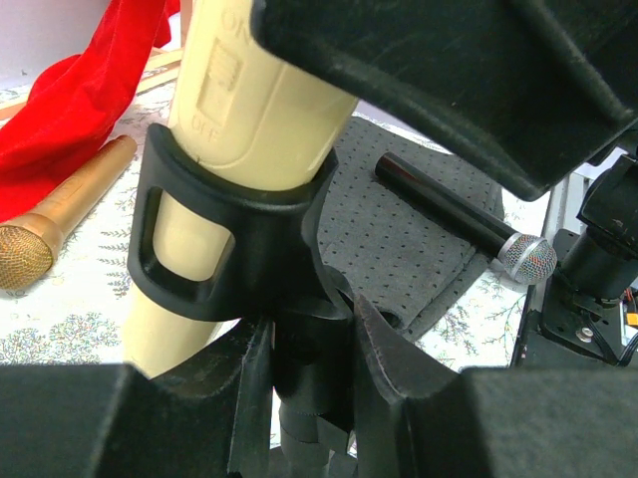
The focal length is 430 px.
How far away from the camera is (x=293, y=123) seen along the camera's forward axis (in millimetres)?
81

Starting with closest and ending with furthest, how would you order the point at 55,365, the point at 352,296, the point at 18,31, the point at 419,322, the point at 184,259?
1. the point at 55,365
2. the point at 184,259
3. the point at 352,296
4. the point at 419,322
5. the point at 18,31

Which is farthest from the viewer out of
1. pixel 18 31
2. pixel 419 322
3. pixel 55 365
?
pixel 18 31

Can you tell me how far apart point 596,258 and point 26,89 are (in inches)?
28.81

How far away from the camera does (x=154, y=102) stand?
62.6 centimetres

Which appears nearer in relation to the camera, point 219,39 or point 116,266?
point 219,39

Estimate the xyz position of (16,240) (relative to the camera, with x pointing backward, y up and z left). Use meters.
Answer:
(-0.313, -0.001, 0.222)

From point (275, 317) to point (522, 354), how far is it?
1.065 feet

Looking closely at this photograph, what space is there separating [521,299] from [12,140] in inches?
20.27

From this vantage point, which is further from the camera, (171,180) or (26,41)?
(26,41)

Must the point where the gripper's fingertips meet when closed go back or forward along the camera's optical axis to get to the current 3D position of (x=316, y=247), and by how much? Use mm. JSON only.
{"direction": "back", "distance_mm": 40}

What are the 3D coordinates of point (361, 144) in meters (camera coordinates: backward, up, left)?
(-0.596, 0.131, -0.059)

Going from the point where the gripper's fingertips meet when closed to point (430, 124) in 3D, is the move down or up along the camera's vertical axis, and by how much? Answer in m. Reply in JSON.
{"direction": "up", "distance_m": 0.039}

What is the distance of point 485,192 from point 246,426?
0.53m

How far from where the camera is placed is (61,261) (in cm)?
36.3

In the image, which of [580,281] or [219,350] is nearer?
[219,350]

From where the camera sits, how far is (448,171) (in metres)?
0.57

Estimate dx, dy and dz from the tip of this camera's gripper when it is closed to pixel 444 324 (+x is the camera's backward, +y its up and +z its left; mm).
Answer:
(-234, -56, -113)

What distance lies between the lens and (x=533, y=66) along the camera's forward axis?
0.07 m

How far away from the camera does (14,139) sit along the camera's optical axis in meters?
0.40

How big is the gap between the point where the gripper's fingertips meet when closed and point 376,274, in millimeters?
247

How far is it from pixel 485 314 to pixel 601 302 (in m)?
0.12

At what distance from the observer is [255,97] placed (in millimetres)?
77

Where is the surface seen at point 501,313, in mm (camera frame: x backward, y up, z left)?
(-406, -71, -175)

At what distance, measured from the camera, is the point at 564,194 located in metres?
0.62

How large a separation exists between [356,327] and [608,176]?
1.171ft

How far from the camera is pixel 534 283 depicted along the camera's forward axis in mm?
433
